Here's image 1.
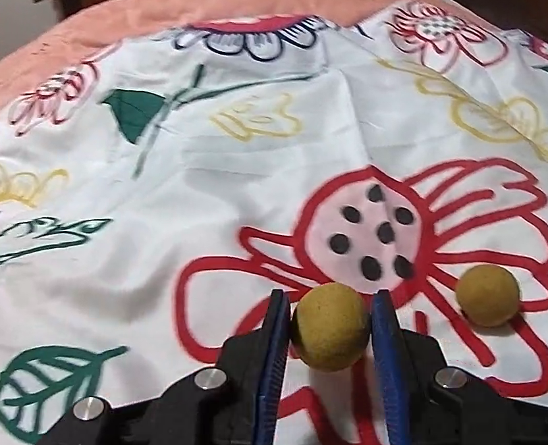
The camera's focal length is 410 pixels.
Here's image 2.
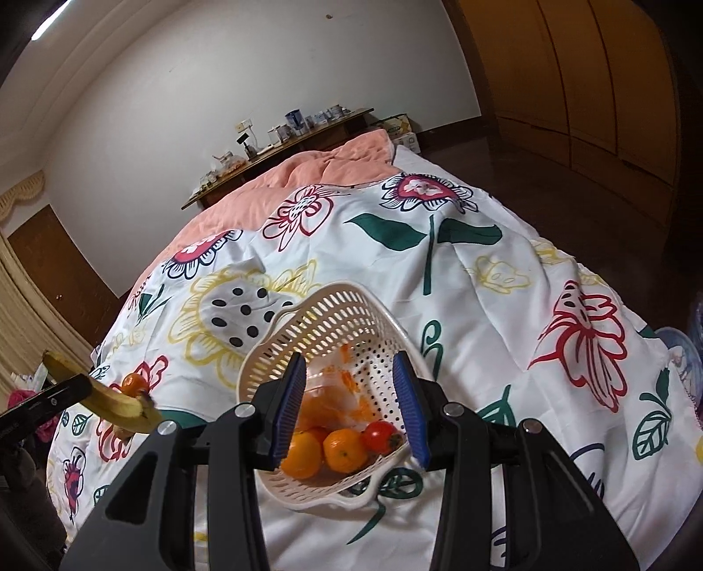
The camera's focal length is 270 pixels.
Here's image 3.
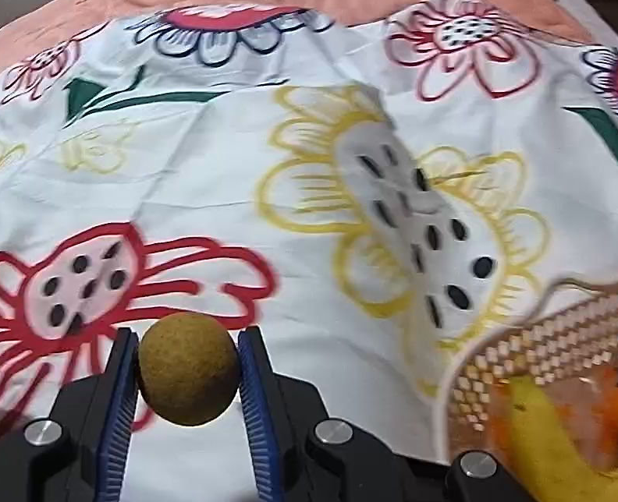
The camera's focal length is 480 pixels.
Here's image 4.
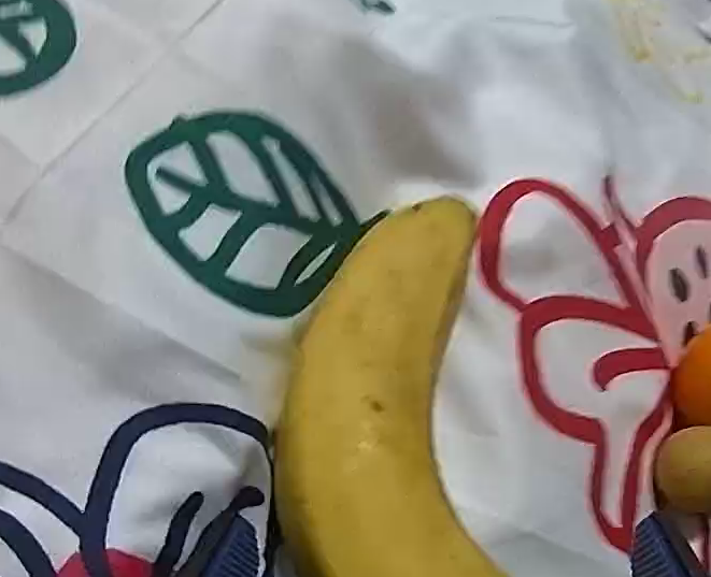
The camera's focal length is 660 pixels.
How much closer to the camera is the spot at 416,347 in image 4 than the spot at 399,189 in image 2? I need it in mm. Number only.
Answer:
421
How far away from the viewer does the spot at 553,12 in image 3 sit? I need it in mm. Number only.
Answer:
669
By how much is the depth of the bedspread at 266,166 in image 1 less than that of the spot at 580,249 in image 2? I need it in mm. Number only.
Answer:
692
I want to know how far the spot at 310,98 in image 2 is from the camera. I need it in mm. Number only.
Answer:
2193
